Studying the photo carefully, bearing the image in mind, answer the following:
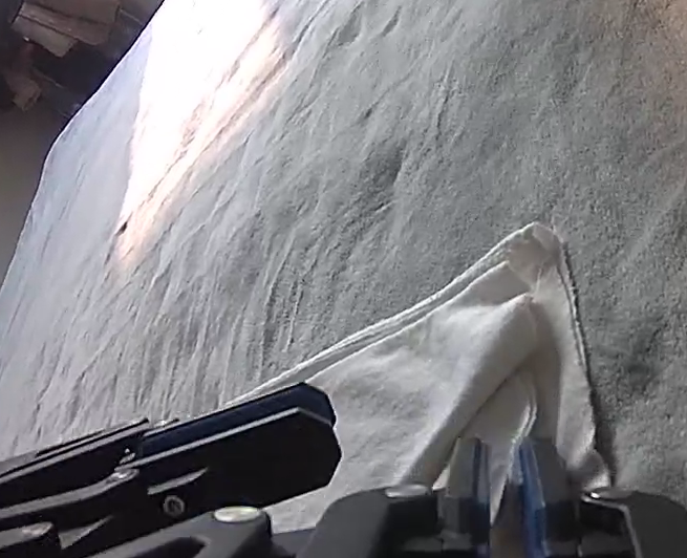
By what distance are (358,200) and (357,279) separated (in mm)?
41

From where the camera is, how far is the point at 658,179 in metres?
0.167

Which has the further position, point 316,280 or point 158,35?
point 158,35

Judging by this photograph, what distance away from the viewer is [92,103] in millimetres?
1968

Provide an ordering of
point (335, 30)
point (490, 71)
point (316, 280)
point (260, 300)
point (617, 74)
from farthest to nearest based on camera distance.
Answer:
point (335, 30) → point (260, 300) → point (316, 280) → point (490, 71) → point (617, 74)

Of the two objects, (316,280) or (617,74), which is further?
(316,280)

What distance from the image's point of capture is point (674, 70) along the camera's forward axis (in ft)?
0.586

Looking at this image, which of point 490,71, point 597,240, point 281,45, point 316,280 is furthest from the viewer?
point 281,45

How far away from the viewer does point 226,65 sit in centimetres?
68.8

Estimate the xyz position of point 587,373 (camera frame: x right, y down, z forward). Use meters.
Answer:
(0.052, 0.021, 0.162)

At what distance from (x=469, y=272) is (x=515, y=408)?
5.4 centimetres

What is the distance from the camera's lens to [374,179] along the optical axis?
30.5cm

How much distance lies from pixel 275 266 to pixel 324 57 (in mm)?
158

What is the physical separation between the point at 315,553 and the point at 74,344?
2.180 feet

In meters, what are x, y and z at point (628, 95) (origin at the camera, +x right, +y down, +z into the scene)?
(0.073, -0.048, 0.190)

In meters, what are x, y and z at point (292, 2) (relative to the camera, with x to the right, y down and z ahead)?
(-0.046, -0.216, 0.590)

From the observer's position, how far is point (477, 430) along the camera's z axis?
0.589 ft

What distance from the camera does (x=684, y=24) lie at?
18.3 cm

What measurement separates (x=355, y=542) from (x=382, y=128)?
25.1 centimetres

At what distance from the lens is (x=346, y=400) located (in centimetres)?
24.1

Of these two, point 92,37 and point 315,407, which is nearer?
point 315,407

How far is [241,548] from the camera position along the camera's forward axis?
8.7 cm

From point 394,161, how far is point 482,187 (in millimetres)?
68
